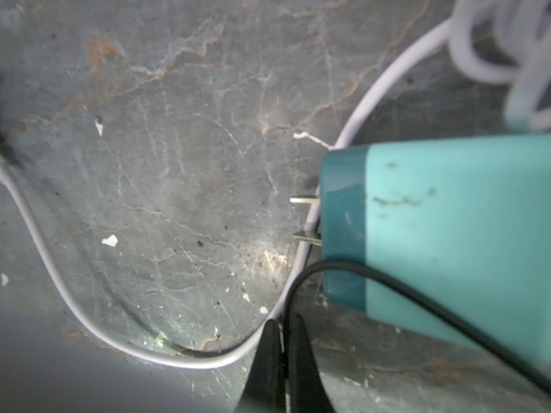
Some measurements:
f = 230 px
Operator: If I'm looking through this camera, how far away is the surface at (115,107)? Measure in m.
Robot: The camera is 0.117 meters from the surface at (115,107).
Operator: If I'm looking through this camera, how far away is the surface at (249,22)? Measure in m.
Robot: The camera is 0.090 meters from the surface at (249,22).
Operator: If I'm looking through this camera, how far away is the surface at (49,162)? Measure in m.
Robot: The camera is 0.138 meters from the surface at (49,162).
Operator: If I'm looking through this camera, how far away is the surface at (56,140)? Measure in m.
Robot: The camera is 0.133 meters from the surface at (56,140).
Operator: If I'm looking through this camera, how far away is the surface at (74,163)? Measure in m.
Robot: The camera is 0.132 meters from the surface at (74,163).
